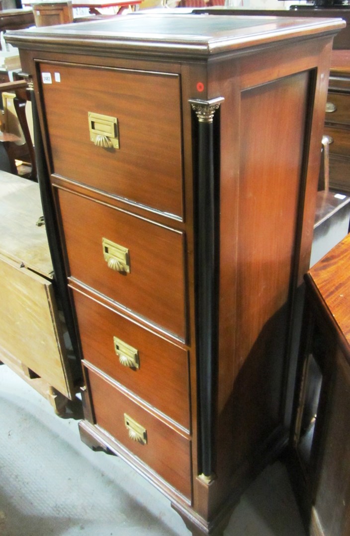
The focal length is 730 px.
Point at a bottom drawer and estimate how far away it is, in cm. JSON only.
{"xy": [143, 436], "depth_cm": 201.8}
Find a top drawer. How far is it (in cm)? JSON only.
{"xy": [130, 128], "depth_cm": 153.8}
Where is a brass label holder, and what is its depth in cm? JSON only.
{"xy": [103, 130], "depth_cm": 159.0}
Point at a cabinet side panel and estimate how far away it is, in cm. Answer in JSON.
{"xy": [267, 251], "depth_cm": 175.1}
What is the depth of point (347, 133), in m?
2.524
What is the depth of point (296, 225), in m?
1.837
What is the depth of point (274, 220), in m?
1.731
